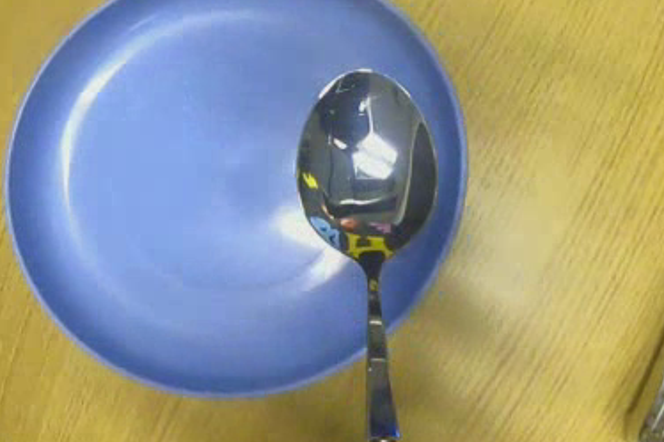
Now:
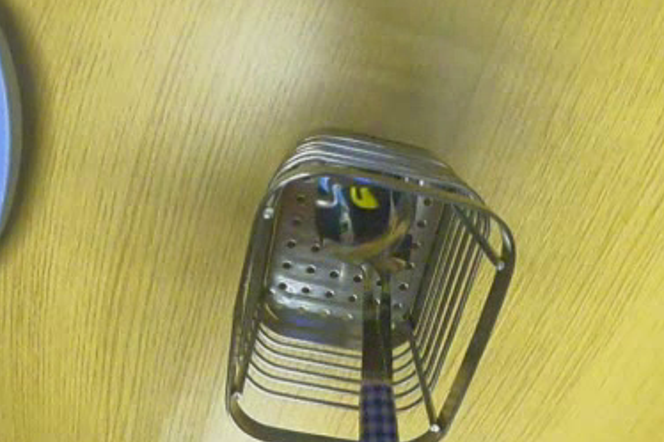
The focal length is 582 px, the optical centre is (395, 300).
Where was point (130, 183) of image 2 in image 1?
[531, 294]
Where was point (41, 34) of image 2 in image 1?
[458, 117]
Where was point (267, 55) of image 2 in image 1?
out of view
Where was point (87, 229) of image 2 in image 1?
[469, 334]
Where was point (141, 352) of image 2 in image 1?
out of view
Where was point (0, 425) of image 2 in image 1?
out of view
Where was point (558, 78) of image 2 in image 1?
out of view
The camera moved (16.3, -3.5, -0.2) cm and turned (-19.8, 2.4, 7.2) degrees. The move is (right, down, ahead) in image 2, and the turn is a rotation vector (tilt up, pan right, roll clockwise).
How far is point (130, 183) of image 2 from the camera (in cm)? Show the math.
In image 1: (531, 294)
Lens distortion: too large to triangulate
Depth by eye ≈ 23.9 cm
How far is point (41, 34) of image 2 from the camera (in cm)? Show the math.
In image 1: (458, 117)
Lens distortion: too large to triangulate
Depth by eye ≈ 20.3 cm
